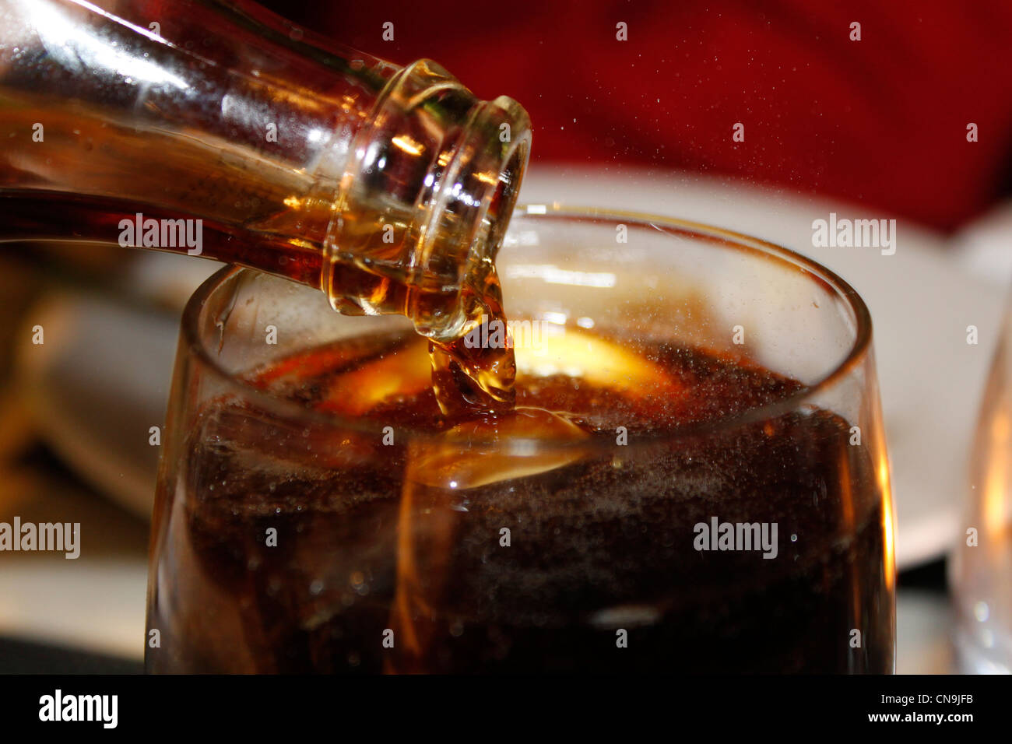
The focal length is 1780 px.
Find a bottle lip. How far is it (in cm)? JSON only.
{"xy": [428, 192], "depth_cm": 19.1}
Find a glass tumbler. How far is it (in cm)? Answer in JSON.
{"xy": [535, 483], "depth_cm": 16.9}
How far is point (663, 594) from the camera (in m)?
0.173
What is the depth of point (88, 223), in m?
0.219
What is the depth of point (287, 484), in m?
0.176
